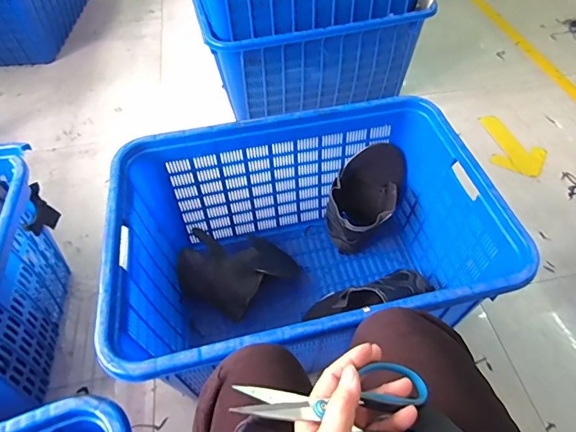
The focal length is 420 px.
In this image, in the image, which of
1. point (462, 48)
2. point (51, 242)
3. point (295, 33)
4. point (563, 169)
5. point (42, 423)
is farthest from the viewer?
point (462, 48)

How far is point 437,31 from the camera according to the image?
183.6cm

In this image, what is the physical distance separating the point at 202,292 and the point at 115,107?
3.032 feet

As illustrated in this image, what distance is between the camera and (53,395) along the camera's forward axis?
3.297 ft

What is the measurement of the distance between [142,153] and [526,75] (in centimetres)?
154.1

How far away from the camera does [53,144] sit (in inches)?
58.55

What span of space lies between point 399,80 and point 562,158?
0.598m

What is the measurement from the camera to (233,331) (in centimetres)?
104.7

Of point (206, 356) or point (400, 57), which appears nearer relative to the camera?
point (206, 356)

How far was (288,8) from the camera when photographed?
1151 mm

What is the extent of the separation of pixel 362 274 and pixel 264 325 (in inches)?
11.31

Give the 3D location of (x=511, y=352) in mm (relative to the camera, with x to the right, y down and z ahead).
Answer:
(523, 313, 1010)

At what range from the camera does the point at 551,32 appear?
6.037 feet

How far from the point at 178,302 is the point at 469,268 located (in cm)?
67.2

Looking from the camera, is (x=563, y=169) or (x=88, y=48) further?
(x=88, y=48)

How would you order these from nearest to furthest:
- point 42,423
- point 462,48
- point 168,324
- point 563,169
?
point 42,423
point 168,324
point 563,169
point 462,48

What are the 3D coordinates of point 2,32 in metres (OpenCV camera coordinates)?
(-1.127, -0.732, 1.644)

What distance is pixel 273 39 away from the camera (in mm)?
1176

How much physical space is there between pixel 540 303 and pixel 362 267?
0.449 m

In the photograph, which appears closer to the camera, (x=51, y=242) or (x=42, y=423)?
(x=42, y=423)

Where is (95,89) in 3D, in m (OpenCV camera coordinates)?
(-0.777, -0.520, 1.695)

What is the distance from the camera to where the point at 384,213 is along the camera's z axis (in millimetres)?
1029

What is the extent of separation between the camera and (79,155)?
1452mm
